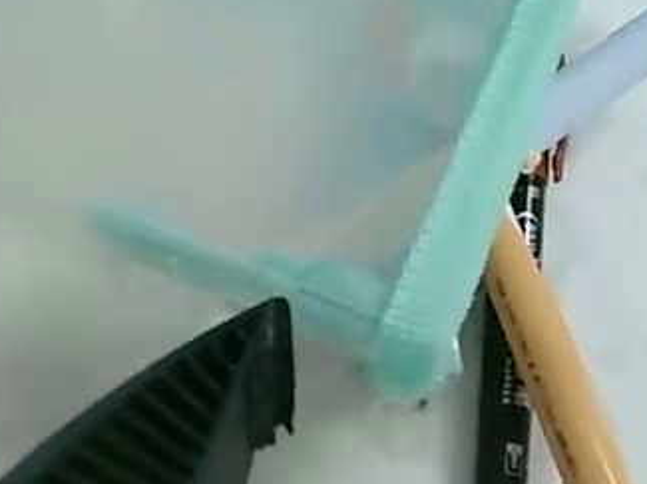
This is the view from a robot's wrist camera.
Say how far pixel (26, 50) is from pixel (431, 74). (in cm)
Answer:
Just about 10.0 cm.
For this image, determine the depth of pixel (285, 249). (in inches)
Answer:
Approximately 7.9 in.
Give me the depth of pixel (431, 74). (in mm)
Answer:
Approximately 228 mm.
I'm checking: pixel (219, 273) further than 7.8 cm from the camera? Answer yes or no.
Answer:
yes
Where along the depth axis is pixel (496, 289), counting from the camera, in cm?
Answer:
Maybe 19.4 cm.
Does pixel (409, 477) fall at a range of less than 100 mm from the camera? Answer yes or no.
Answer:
no
